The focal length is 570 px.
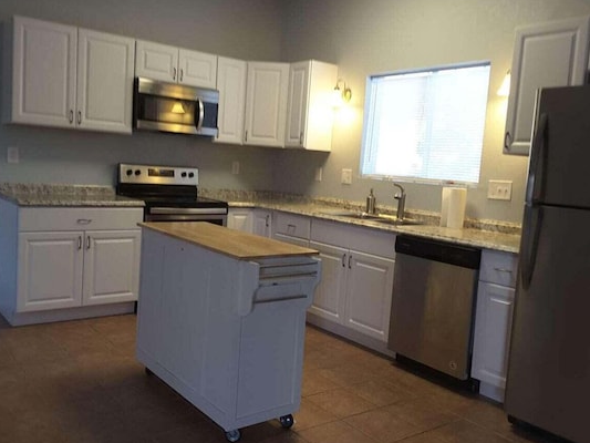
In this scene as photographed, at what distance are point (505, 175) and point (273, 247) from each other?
186 cm

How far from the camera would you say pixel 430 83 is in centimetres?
429

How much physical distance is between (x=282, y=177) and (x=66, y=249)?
228cm

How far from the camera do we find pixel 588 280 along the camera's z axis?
8.35ft

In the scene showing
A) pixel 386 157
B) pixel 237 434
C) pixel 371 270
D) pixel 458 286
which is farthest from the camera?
pixel 386 157

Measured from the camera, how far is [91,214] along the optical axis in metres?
4.05

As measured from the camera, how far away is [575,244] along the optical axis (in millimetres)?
2586

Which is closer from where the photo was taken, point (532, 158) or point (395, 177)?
point (532, 158)

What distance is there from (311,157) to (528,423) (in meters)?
3.08

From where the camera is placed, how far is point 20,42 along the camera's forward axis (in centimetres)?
389

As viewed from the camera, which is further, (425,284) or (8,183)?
(8,183)

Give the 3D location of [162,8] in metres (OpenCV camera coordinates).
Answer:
(-1.12, -1.80, 4.85)

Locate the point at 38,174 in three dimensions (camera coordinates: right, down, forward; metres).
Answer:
(-1.98, -0.36, 4.38)

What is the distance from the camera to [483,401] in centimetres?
318

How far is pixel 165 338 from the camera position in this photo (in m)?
2.92

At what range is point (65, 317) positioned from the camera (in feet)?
13.6

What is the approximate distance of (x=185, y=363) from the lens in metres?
2.75

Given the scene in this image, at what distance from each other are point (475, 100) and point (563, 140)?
54.4 inches

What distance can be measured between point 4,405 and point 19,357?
0.69 m

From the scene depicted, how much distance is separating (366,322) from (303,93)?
209cm

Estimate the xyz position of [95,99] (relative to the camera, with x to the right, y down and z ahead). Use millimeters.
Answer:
(-1491, -915, 4270)

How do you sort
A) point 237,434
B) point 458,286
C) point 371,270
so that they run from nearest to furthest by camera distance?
point 237,434 < point 458,286 < point 371,270

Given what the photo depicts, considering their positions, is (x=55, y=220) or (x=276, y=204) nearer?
(x=55, y=220)
